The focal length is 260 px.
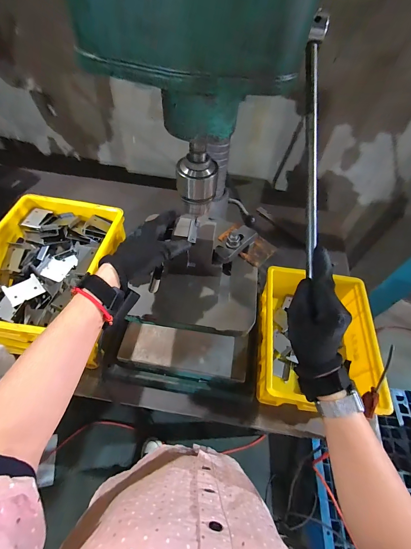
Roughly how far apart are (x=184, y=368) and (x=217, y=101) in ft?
1.76

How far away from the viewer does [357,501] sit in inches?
11.75

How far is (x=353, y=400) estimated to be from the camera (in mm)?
303

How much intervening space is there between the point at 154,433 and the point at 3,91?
173.7cm

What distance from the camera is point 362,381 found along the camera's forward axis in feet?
2.03

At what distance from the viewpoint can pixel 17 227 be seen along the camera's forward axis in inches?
24.77

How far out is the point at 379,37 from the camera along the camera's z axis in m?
0.85

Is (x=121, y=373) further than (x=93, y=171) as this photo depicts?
No

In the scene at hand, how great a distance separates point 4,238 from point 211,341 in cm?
54.1

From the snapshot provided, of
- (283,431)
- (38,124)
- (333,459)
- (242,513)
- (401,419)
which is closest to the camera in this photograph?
(242,513)

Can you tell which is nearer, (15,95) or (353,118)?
(353,118)

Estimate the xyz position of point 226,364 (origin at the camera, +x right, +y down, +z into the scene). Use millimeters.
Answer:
(50, 212, 615)

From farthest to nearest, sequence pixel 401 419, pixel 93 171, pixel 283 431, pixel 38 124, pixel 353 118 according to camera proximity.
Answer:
pixel 93 171
pixel 38 124
pixel 401 419
pixel 353 118
pixel 283 431

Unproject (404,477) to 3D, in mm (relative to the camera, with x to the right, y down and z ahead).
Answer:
(826, 842, 1080)

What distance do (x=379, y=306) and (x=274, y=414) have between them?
887 mm

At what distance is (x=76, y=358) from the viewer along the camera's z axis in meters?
0.31

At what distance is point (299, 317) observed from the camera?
1.022ft

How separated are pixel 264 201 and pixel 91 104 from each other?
3.071 feet

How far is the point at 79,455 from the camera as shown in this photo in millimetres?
1149

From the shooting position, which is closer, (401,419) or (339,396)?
(339,396)

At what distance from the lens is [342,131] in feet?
3.57

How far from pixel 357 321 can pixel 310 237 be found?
1.568 ft

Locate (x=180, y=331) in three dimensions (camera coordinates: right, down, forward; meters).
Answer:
(-0.061, 0.141, 0.648)
